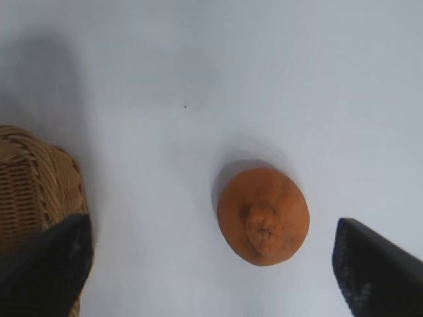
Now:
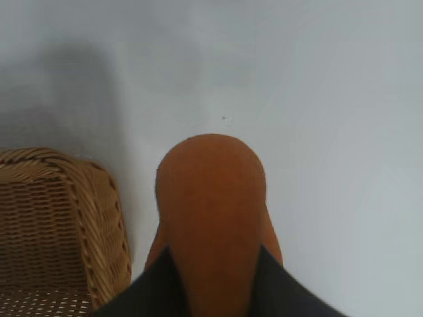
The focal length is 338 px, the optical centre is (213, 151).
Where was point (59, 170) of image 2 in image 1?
[21, 146]
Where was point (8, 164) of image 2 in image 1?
out of view
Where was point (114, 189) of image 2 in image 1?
[77, 171]
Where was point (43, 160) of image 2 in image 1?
[6, 137]
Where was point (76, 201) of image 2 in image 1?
[38, 176]
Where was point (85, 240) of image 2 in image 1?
[46, 214]
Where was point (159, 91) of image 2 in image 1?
[123, 79]
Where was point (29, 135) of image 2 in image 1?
out of view
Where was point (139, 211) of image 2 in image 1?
[103, 194]
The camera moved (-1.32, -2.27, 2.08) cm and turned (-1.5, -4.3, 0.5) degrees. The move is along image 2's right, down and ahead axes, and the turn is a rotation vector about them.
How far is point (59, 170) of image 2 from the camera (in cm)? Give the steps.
Same point in image 1: (21, 146)
Lens distortion: small
Corrected for the turn = (21, 146) rotated by (1.5, 4.3, -0.5) degrees = (53, 139)
Parallax in y = 139 - 170 = -31 px
Pixels from centre = 139 - 151 = -12 px
Depth = (focal length · move down - pixels from centre · move ahead) / parallax = (338 · (-2.27) - (-12) · 2.08) / (-31) = (-767.26 - (-24.96)) / (-31) = -742.3 / (-31) = 23.9 cm
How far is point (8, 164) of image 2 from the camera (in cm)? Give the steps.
Same point in image 1: out of view, so can't triangulate
Depth by eye ≈ 25.5 cm
